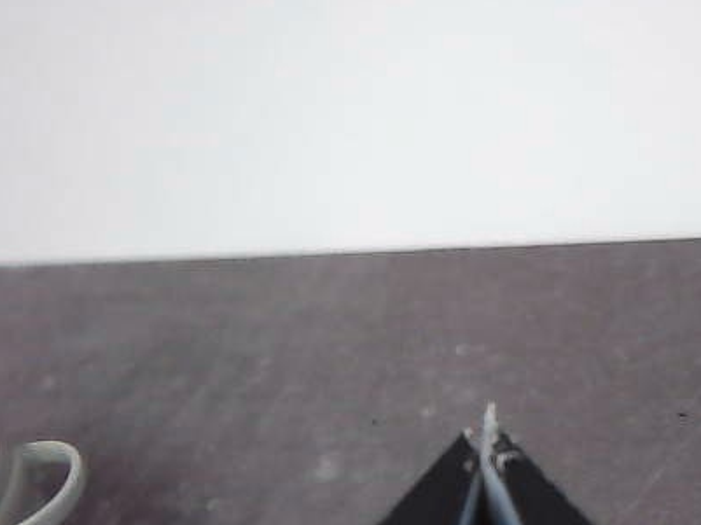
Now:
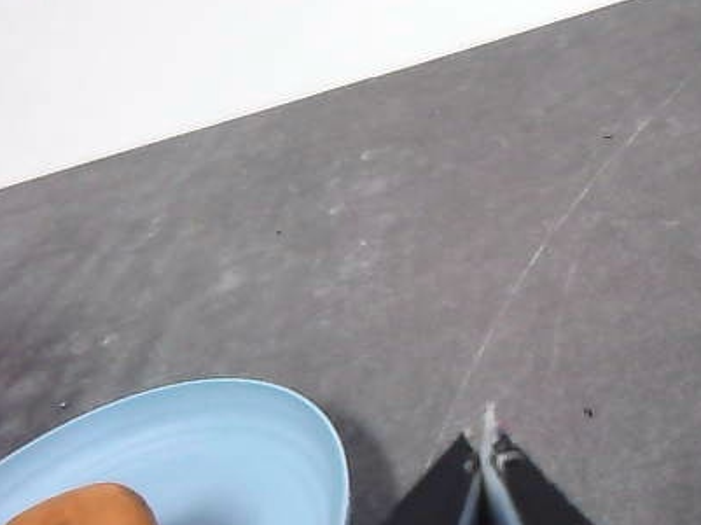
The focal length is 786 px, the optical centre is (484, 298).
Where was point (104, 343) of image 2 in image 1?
[208, 508]
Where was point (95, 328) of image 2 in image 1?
[201, 484]
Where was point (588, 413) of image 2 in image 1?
out of view
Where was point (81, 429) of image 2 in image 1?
out of view
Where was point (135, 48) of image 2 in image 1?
[271, 175]
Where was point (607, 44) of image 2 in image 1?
[694, 290]
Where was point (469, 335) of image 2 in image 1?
out of view
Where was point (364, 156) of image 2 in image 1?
[459, 351]
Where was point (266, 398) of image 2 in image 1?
out of view
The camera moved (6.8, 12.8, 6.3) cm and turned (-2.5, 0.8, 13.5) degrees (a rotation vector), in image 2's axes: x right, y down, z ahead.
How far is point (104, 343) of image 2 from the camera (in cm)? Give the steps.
Same point in image 1: (208, 508)
Lens distortion: small
Corrected for the turn = (208, 508) rotated by (2.5, -0.8, -13.5) degrees = (252, 532)
Shift in y = 532 - 343 = 189 px
Pixels from centre = 532 - 298 = 234 px
Depth = (focal length · move down - pixels from centre · move ahead) / shift = (786 · 12.8 - 234 · 6.3) / 189 = (10060.8 - 1474.2) / 189 = 8586.6 / 189 = 45.4 cm
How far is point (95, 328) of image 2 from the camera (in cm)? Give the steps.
Same point in image 1: (201, 484)
Lens distortion: small
Corrected for the turn = (201, 484) rotated by (2.5, -0.8, -13.5) degrees = (239, 511)
Shift in y = 511 - 328 = 183 px
Pixels from centre = 511 - 298 = 213 px
Depth = (focal length · move down - pixels from centre · move ahead) / shift = (786 · 12.8 - 213 · 6.3) / 183 = (10060.8 - 1341.9) / 183 = 8718.9 / 183 = 47.6 cm
